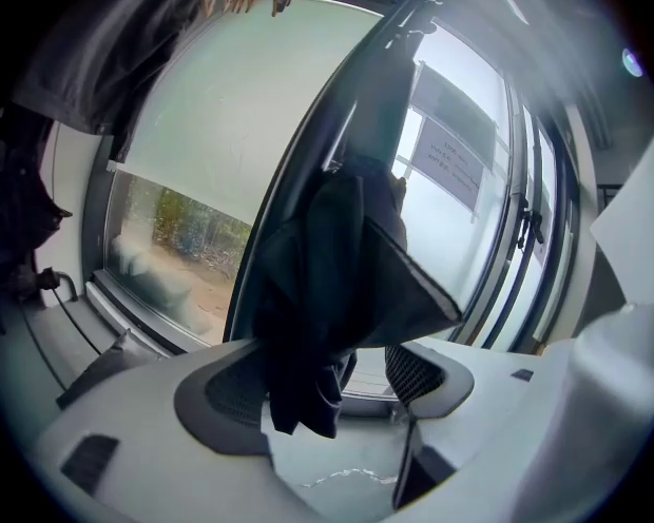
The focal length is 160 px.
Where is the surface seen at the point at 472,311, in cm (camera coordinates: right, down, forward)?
(54.2, 19.0, 45.9)

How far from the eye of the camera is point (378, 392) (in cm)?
53.3

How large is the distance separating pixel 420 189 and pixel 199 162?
2.138 ft

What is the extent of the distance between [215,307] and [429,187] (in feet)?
4.280

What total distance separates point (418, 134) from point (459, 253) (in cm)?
40.9

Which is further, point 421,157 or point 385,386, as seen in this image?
point 385,386

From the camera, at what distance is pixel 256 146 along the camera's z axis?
13.72 inches

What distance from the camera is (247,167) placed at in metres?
0.364

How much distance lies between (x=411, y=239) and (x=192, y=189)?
2.187 feet

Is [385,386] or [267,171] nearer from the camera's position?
[267,171]

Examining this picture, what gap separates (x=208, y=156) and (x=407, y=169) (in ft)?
1.888

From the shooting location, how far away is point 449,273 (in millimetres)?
462

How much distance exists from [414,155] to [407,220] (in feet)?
0.654

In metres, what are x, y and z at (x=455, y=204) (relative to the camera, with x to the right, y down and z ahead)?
(0.415, -0.185, 0.415)

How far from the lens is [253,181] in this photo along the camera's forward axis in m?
0.377

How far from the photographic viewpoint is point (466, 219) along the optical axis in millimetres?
429

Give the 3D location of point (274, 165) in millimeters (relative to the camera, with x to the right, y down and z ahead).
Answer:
(-136, -251, 365)

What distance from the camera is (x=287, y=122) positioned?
0.336 m

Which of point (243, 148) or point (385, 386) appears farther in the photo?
point (385, 386)

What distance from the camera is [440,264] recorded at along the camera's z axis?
45.2 cm

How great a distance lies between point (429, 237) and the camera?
432mm
